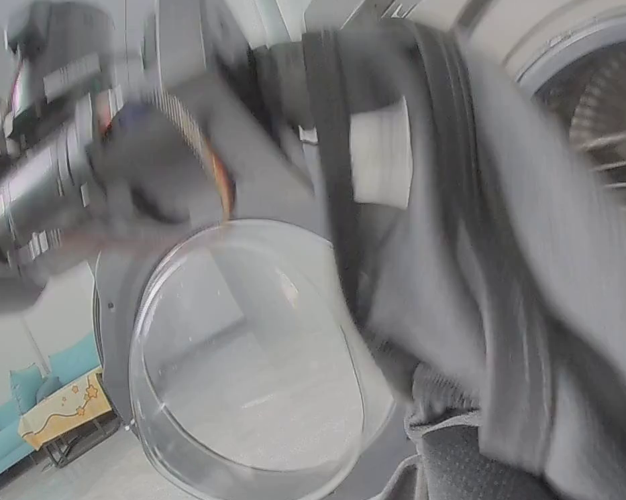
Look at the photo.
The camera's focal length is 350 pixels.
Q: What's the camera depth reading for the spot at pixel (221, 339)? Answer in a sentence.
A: The camera is separated from the spot at pixel (221, 339) by 15.2 inches.
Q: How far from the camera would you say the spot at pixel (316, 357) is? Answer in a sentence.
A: From the lens, the spot at pixel (316, 357) is about 14.7 inches away.
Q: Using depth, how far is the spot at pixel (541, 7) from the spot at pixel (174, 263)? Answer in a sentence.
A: The real-world distance between the spot at pixel (541, 7) and the spot at pixel (174, 263) is approximately 16.1 inches.
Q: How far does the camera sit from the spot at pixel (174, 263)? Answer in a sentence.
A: The range from the camera to the spot at pixel (174, 263) is 15.0 inches.
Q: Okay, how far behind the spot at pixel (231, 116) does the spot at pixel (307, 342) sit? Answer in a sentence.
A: From the viewpoint, the spot at pixel (307, 342) is farther than the spot at pixel (231, 116) by approximately 10.9 inches.
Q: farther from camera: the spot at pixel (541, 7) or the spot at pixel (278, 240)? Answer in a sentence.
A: Seen from the camera, of the spot at pixel (541, 7) and the spot at pixel (278, 240) the further one is the spot at pixel (278, 240).
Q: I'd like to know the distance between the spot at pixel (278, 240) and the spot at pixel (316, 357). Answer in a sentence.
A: Going straight from the spot at pixel (278, 240) to the spot at pixel (316, 357) covers 5.1 inches.
